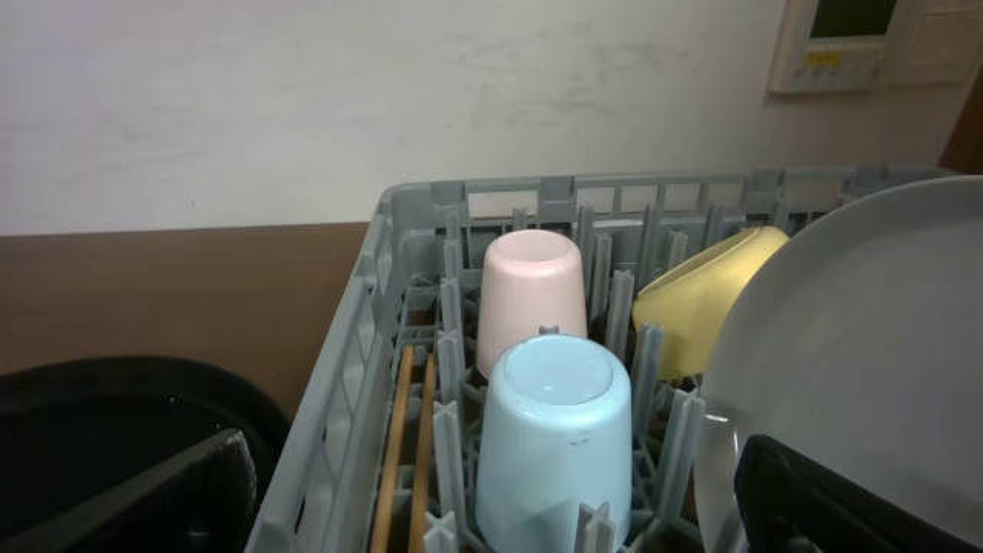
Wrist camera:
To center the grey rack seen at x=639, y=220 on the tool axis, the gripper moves 13cm to the right and 6cm down.
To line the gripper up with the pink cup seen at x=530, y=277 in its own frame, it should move 2cm to the right and 5cm down.
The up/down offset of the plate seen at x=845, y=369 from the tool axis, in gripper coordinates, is 5cm down.
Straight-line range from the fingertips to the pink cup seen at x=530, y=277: 20cm.
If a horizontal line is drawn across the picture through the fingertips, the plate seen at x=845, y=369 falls above it.
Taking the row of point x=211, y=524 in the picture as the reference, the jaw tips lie above it.
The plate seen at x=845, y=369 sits 18cm from the gripper's fingertips.
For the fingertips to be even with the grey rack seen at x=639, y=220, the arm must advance 33cm.
